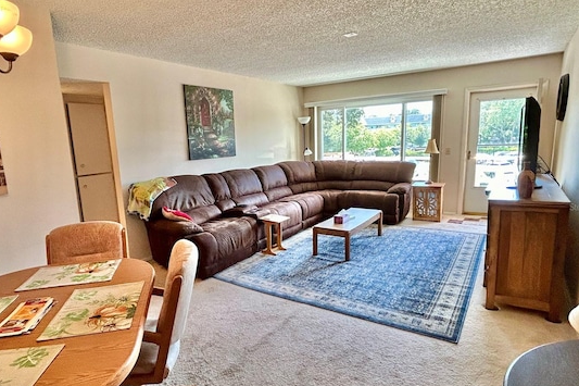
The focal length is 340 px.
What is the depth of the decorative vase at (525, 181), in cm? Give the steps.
Edges: (526, 163), (525, 199)
Real size ≈ 26.1 cm
Size in pixels = √((526 - 525)² + (199 - 163)²) = 36 px
Distance = focal length × real size / size in pixels = 340 × 26.1 / 36 = 246.5 cm
